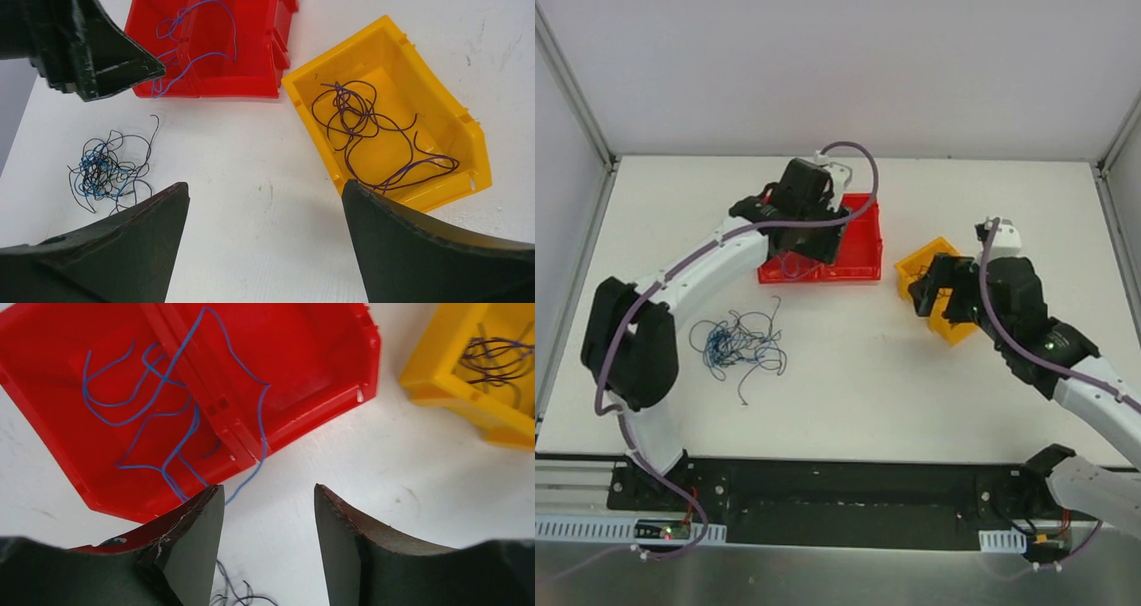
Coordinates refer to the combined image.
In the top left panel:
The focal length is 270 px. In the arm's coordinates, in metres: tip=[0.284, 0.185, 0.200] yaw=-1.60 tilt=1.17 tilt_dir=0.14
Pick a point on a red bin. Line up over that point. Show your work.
Red bin: pixel (252, 69)
Going straight down, the gripper lands at: (327, 206)
Gap right in the picture ≈ -0.095 m
Gap up in the picture ≈ 0.195 m
Picture right, in the arm's axes = (cos(yaw), sin(yaw)) = (cos(-1.60), sin(-1.60)) = (-0.029, -1.000)
Picture up, in the arm's axes = (-sin(yaw), cos(yaw)) = (1.000, -0.029)
Move = gap right * picture right + gap up * picture up = -0.095 * (-0.029, -1.000) + 0.195 * (1.000, -0.029) = (0.198, 0.089) m
Goal = tip + move = (0.284, 0.185) + (0.198, 0.089) = (0.482, 0.274) m
Length of the move = sqrt(0.198^2 + 0.089^2) = 0.217 m
Lined up to begin with (within 0.02 m)? 0.217 >= 0.02, so no
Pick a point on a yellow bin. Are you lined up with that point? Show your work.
Yellow bin: pixel (467, 157)
Going straight down, the gripper lands at: (327, 206)
Gap right in the picture ≈ 0.132 m
Gap up in the picture ≈ 0.035 m
Picture right, in the arm's axes = (cos(yaw), sin(yaw)) = (cos(-1.60), sin(-1.60)) = (-0.029, -1.000)
Picture up, in the arm's axes = (-sin(yaw), cos(yaw)) = (1.000, -0.029)
Move = gap right * picture right + gap up * picture up = 0.132 * (-0.029, -1.000) + 0.035 * (1.000, -0.029) = (0.031, -0.133) m
Goal = tip + move = (0.284, 0.185) + (0.031, -0.133) = (0.315, 0.052) m
Length of the move = sqrt(0.031^2 + (-0.133)^2) = 0.137 m
Lined up (within 0.02 m)? 0.137 >= 0.02, so no
